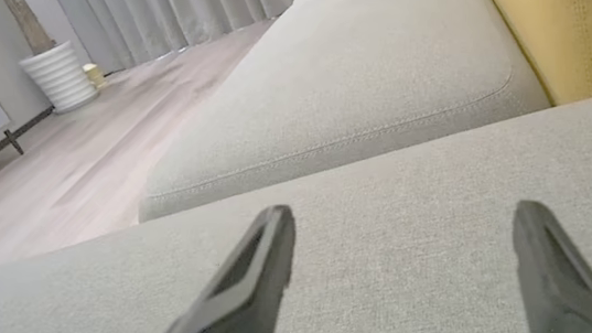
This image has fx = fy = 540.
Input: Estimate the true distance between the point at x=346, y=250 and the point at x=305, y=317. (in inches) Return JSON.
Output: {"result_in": 2}
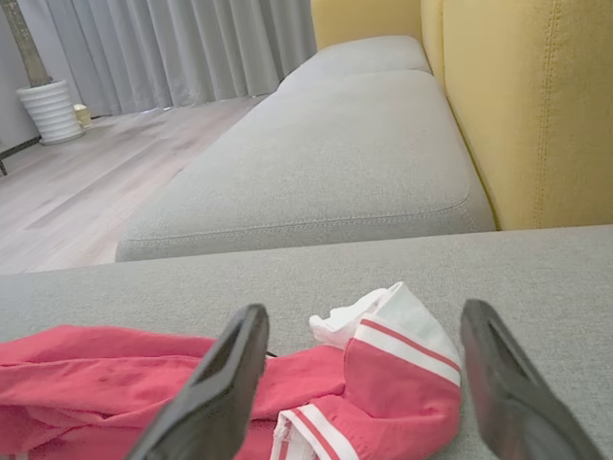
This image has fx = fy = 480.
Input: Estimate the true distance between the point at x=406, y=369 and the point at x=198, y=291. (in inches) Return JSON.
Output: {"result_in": 10}
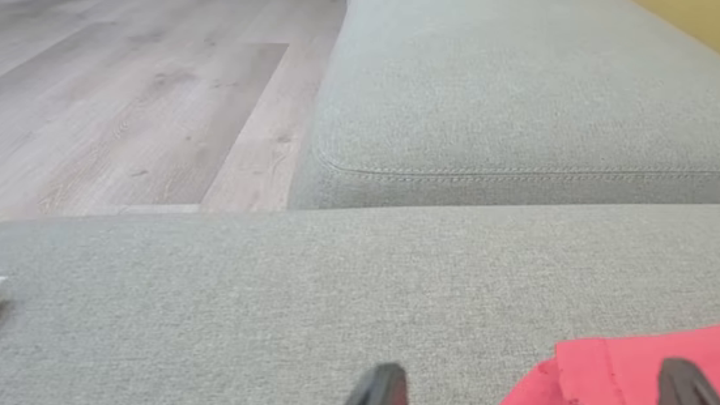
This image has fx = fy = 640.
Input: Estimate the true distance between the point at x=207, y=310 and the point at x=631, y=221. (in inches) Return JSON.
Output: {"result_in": 9}
